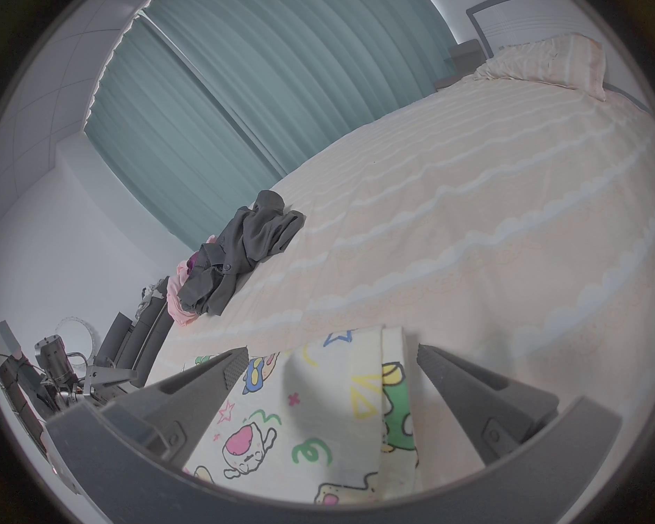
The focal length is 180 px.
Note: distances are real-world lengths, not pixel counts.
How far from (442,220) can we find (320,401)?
171 mm

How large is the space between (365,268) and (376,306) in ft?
0.143

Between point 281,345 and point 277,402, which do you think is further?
point 281,345

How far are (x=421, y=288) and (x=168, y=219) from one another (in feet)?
8.175

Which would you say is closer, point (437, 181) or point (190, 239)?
point (437, 181)

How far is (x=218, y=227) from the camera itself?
171.0 centimetres

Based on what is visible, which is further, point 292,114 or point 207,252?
point 292,114

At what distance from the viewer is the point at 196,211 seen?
157.9 cm

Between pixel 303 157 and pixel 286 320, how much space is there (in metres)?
1.408

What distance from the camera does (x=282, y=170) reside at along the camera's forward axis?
4.389 feet

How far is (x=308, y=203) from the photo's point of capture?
413 millimetres

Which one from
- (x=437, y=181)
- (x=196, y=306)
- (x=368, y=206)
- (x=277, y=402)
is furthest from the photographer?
(x=196, y=306)

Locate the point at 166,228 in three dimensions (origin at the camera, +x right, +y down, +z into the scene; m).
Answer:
(-1.935, -0.401, 1.693)

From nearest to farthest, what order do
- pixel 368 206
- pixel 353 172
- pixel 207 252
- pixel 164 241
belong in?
pixel 368 206 < pixel 207 252 < pixel 353 172 < pixel 164 241

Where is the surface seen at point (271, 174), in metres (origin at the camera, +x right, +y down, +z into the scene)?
(-0.468, -0.725, 1.369)

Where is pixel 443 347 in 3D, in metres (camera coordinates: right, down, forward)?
(0.068, 0.050, 0.088)

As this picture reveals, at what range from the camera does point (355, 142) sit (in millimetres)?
655

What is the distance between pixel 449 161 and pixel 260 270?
1.151 ft

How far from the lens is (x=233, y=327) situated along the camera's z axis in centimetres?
24.6

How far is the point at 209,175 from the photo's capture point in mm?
1345

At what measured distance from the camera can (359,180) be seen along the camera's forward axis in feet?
1.065

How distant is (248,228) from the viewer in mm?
338

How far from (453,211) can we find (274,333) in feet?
0.724
